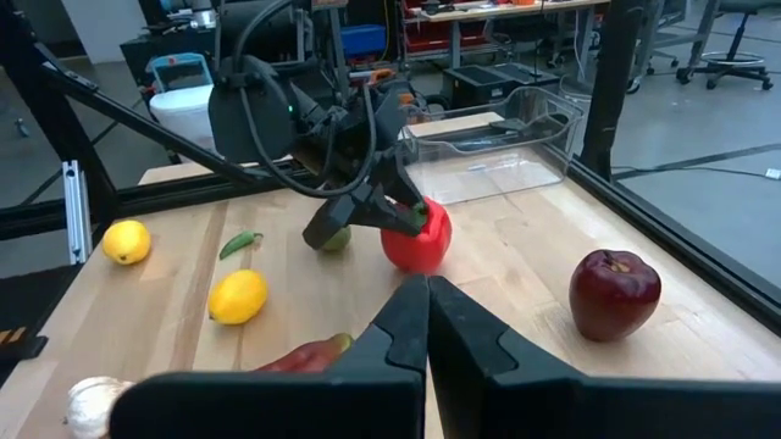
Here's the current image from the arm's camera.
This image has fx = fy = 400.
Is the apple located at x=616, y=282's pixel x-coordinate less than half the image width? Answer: No.
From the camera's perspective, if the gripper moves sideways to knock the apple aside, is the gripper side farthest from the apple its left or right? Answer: Left.
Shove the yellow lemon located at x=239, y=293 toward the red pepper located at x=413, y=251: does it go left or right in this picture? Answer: Right.
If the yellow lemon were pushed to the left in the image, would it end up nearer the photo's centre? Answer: No.
